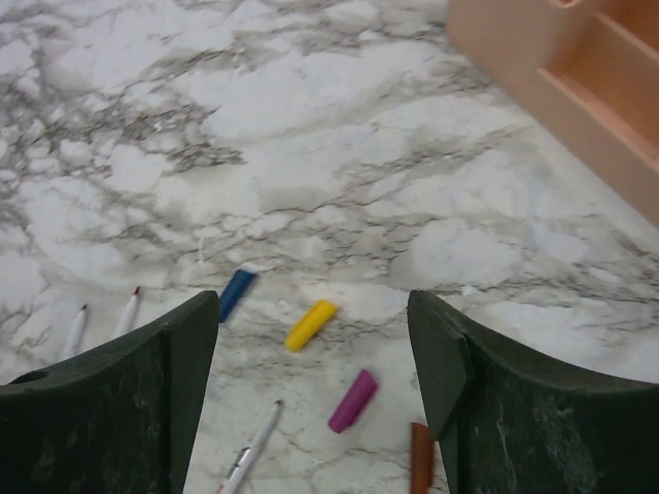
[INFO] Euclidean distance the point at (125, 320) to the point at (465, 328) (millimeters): 278
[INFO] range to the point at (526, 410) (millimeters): 64
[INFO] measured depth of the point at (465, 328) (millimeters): 102
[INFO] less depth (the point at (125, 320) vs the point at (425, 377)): point at (425, 377)
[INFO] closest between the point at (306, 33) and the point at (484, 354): point at (484, 354)
